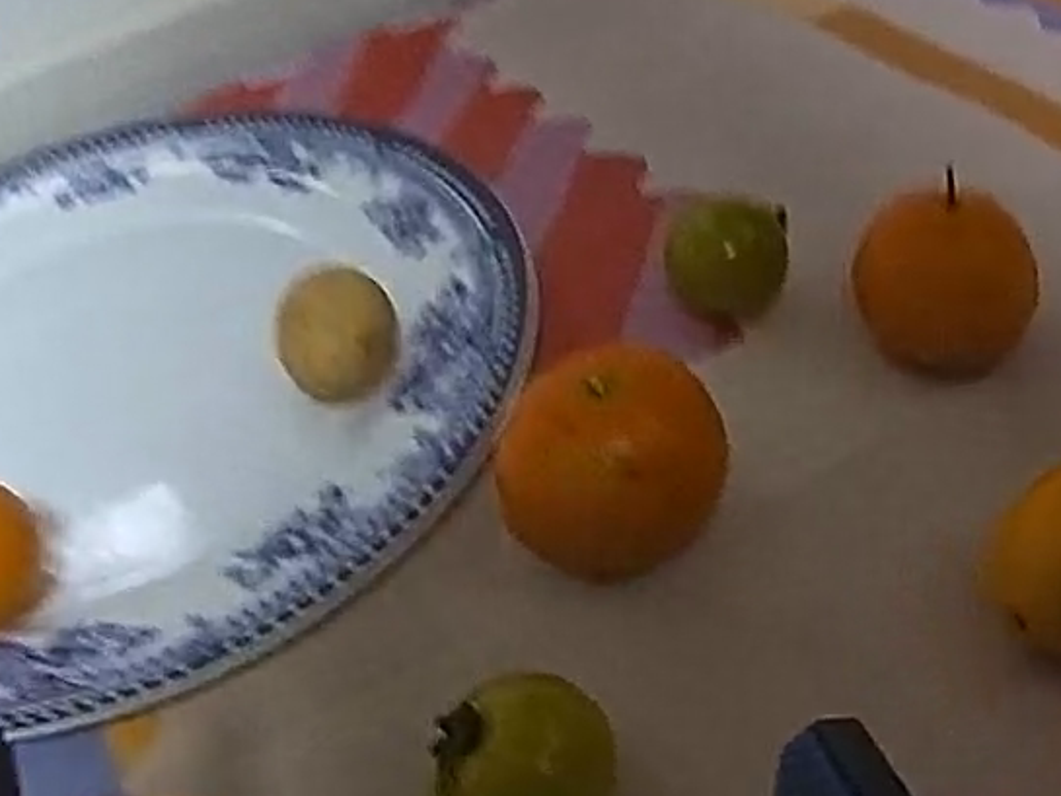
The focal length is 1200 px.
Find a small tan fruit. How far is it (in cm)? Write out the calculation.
Location: (337, 331)
Edges: (336, 263), (336, 407)
Size in pixels = 407 − 263 = 144 px
True size ≈ 3.0 cm
Distance = focal length × true size / size in pixels = 1200 × 3.0 / 144 = 25.0 cm
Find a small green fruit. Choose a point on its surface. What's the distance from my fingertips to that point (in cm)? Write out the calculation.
Where the fingertips would meet: pixel (389, 729), depth ≈ 13.1 cm
Small green fruit: pixel (522, 773), depth ≈ 16.0 cm
Ahead = object depth − fingertip depth = 16.0 − 13.1 = 2.9 cm
Right of the fingertips ≈ 1.8 cm
Down from the fingertips ≈ 1.4 cm
Distance = √(ahead² + right² + down²) = √(2.9² + 1.8² + 1.4²) = 3.7 cm
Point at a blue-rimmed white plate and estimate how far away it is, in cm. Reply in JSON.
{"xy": [407, 246], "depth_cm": 28.4}
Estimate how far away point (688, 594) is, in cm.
20.4
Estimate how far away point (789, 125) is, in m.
0.315
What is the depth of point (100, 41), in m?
0.351
